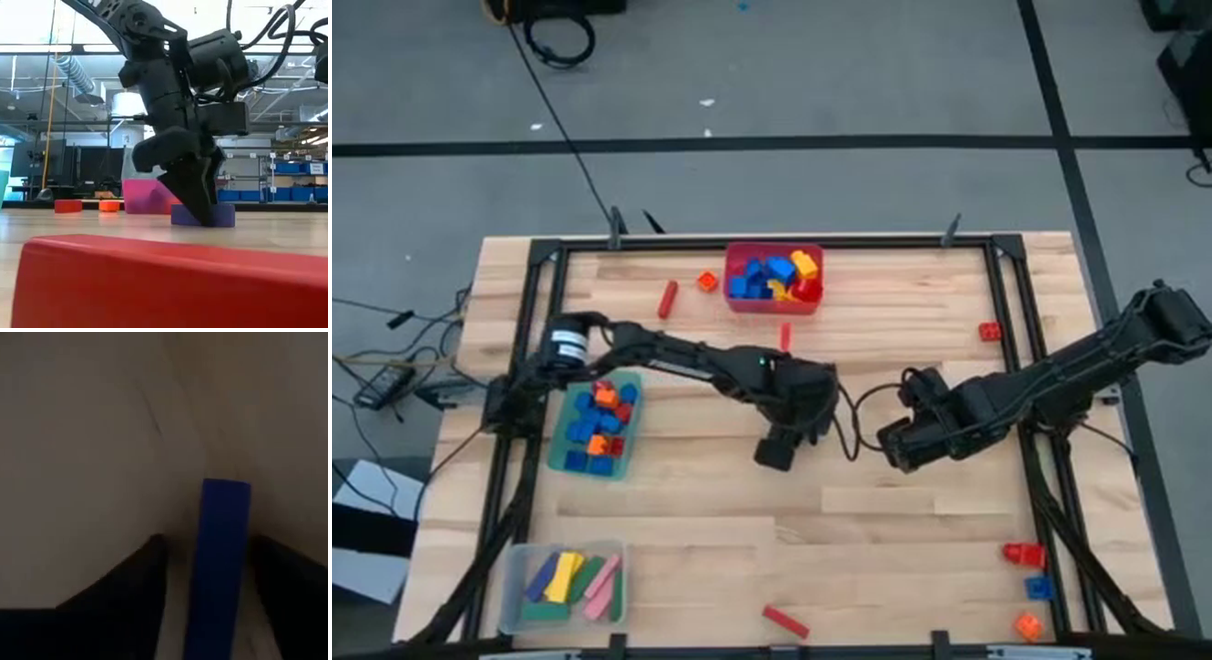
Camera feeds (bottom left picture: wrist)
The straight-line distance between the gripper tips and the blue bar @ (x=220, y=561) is 0.024 meters.
